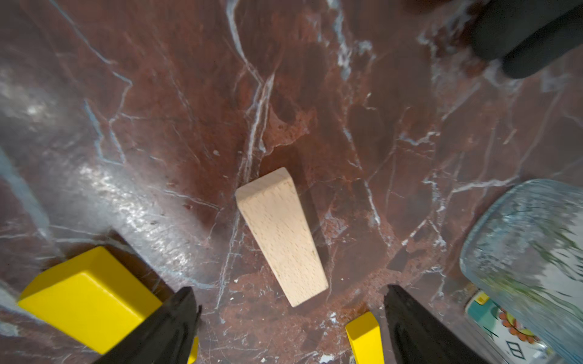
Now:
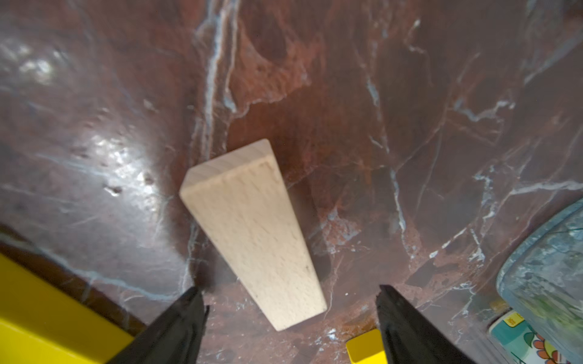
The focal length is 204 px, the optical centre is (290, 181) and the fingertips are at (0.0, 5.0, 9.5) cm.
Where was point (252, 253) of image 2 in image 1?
[277, 242]
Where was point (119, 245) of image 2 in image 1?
[185, 245]
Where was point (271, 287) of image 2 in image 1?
[289, 268]
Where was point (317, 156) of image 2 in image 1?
[315, 175]
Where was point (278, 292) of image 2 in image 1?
[294, 272]
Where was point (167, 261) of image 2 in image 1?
[214, 256]
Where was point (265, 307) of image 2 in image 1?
[285, 285]
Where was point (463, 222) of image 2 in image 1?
[422, 215]
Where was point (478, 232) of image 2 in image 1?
[435, 223]
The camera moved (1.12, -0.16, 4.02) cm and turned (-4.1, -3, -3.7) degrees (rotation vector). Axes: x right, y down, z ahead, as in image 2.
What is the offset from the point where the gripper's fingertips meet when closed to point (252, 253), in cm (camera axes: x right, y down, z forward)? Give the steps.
In image 1: (277, 242)
Lens distortion: small
Corrected for the turn = (277, 242) rotated by (4.1, 3, 3.7) degrees = (284, 226)
Parallax in x = 284 - 252 = 32 px
Pixels from centre = 284 - 290 = -6 px
Depth = (focal length * move right - pixels from centre * move ahead) / parallax = (204 * 1.12 - (-6) * 4.02) / 32 = (228.48 - (-24.12)) / 32 = 252.6 / 32 = 7.9 cm
Right of the camera ~ -1.5 cm
Down from the camera ~ 2.6 cm
Offset = (right, down, depth) - fingertips = (-1.5, 2.6, 7.9) - (0.0, 5.0, 9.5) = (-1.5, -2.4, -1.6) cm
Would the fingertips close on that exact spot? no
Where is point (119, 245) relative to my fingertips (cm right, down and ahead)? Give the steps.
In image 1: (185, 245)
Lens distortion: small
Corrected for the turn = (185, 245) rotated by (4.1, 3, 3.7) degrees = (197, 222)
Parallax in x = 197 - 119 = 78 px
Pixels from centre = 197 - 290 = -93 px
Depth = (focal length * move right - pixels from centre * move ahead) / parallax = (204 * 1.12 - (-93) * 4.02) / 78 = (228.48 - (-373.86)) / 78 = 602.34 / 78 = 7.7 cm
Right of the camera = (x - centre x) * depth / focal length = (119 - 290) * 7.7 / 204 = -6.5 cm
Down from the camera = (y - centre y) * depth / focal length = (245 - 181) * 7.7 / 204 = 2.4 cm
Offset = (right, down, depth) - fingertips = (-6.5, 2.4, 7.7) - (0.0, 5.0, 9.5) = (-6.5, -2.6, -1.8) cm
Would the fingertips close on that exact spot? no
